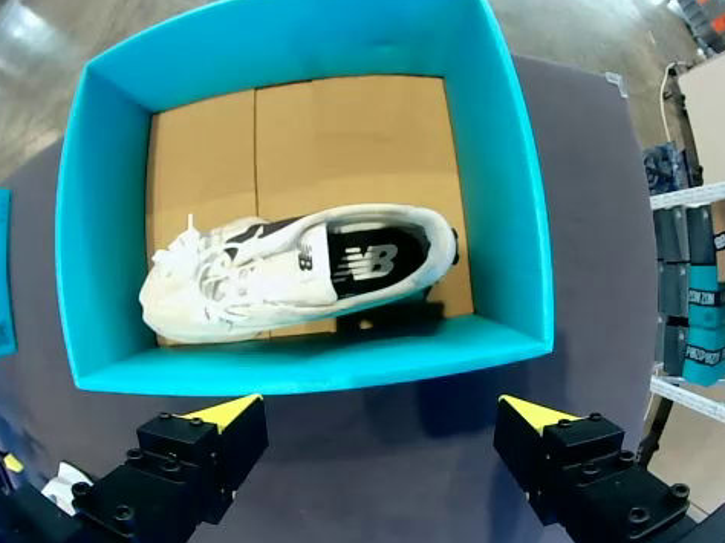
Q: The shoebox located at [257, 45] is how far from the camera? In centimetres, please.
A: 22.3 cm
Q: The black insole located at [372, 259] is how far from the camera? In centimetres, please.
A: 26.7 cm
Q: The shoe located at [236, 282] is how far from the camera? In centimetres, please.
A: 21.7 cm
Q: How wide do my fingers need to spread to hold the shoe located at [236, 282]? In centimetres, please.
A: 7.0 cm
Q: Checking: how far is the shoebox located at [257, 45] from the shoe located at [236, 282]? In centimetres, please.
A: 22.3 cm
